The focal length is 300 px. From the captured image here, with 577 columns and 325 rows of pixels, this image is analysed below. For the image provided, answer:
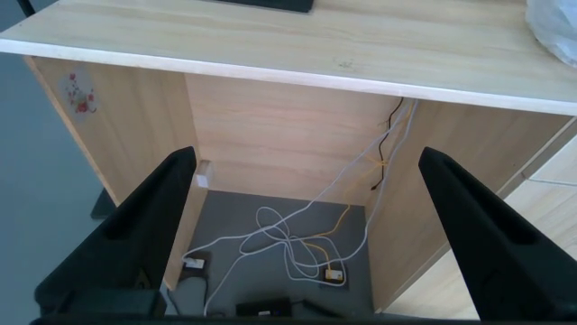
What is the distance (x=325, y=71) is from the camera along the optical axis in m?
0.376

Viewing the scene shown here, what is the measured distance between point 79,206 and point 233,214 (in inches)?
25.92

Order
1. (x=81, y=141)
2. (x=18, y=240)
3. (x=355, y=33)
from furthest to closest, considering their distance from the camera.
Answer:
(x=18, y=240)
(x=81, y=141)
(x=355, y=33)

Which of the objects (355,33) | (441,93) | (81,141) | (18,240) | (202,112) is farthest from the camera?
(18,240)

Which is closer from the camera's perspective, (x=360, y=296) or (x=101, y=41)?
(x=101, y=41)

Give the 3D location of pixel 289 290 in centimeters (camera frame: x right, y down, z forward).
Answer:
(-0.3, 45.3, 112.4)

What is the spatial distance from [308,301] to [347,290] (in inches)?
6.07

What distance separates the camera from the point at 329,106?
3.217 feet

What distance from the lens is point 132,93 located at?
2.166 ft

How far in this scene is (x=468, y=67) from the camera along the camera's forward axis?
16.42 inches

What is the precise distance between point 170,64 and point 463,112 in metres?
0.619

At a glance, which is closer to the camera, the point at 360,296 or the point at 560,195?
the point at 560,195

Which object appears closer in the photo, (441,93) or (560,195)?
(441,93)

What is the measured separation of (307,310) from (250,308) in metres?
0.208

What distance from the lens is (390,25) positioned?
1.618 ft

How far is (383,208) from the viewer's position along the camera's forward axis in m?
1.108

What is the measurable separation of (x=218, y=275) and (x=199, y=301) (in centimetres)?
10.9

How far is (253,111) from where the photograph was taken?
1.017 metres

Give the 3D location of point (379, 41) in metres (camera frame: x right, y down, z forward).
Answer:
(0.133, -0.191, 0.452)

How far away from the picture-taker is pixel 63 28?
16.09 inches

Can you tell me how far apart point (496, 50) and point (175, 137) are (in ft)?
2.665

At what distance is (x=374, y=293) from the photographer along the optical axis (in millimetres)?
1120

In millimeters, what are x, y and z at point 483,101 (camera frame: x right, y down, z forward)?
(240, -83, 375)
